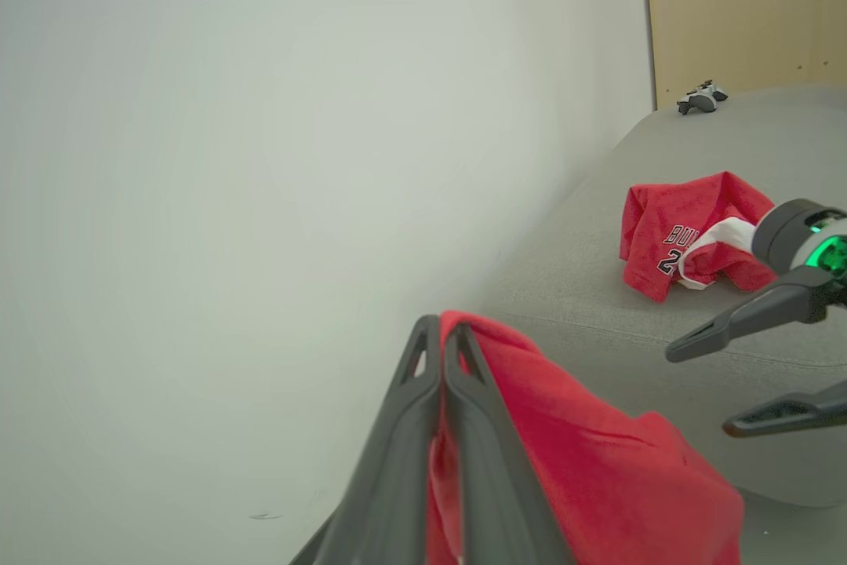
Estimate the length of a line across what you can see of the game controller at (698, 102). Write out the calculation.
True size: about 13.8 cm
Endpoints: (681, 114), (720, 89)
Size in pixels = sqrt((720 - 681)^2 + (114 - 89)^2) = 46 px
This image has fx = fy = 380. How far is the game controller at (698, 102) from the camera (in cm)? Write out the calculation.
Distance from the camera = focal length * true size / size in pixels = 380 * 13.8 / 46 = 114.0 cm
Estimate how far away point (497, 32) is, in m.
1.01
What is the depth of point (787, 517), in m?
0.60
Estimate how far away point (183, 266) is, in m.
0.58
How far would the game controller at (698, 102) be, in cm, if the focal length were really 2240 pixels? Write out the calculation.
Distance from the camera = focal length * true size / size in pixels = 2240 * 13.8 / 46 = 672.0 cm
